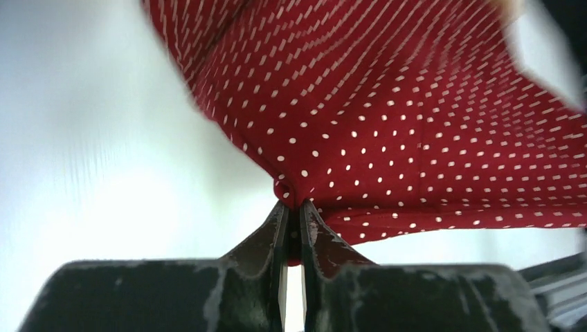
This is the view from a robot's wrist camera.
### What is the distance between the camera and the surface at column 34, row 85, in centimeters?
It's 26.4 centimeters away.

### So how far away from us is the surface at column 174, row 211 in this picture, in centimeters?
30.7 centimeters, roughly.

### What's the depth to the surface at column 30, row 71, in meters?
I'd estimate 0.264 meters.

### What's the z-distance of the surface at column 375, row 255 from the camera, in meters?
Roughly 0.398 meters from the viewpoint.

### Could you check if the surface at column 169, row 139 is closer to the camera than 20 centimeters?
no

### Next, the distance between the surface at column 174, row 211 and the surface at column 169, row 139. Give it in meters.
approx 0.075 meters

